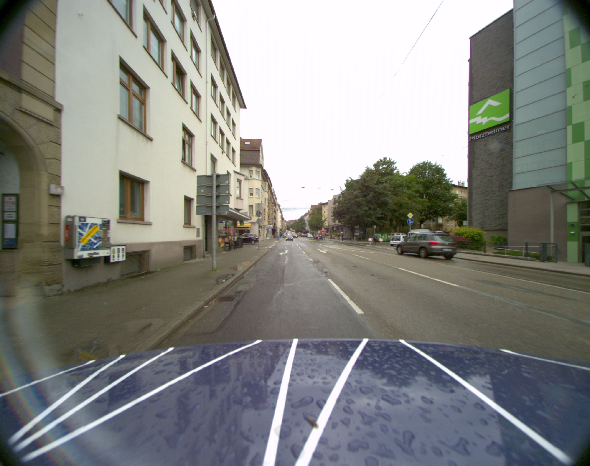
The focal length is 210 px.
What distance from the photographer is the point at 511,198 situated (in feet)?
54.9

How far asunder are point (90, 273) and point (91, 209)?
5.64 feet

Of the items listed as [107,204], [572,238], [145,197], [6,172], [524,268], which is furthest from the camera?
[572,238]

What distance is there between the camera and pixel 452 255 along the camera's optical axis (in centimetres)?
1141

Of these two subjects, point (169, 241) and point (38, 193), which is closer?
point (38, 193)

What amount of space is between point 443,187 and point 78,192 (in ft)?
220

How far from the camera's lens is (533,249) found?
12.9 meters

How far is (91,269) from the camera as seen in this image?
5.35 meters

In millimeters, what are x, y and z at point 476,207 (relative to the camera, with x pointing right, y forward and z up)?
(17704, 20394, 2691)

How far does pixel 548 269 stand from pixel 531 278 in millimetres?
3390

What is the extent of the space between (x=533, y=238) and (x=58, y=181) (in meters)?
26.0

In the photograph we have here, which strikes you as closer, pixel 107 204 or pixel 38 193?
pixel 38 193

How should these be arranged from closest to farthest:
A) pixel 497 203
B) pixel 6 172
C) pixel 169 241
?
pixel 6 172, pixel 169 241, pixel 497 203

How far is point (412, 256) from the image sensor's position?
15689mm

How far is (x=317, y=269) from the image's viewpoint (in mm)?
9873

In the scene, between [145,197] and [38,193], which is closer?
[38,193]

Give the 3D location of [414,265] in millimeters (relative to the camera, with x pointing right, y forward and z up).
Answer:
(6210, 10840, -1556)

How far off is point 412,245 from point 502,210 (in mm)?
12113

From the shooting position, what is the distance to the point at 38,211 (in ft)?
14.7

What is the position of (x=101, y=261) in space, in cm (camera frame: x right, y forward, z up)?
(-522, 555, -70)

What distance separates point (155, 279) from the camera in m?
7.28

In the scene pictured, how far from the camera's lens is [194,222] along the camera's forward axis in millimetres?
11749

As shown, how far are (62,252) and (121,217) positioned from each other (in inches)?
98.3
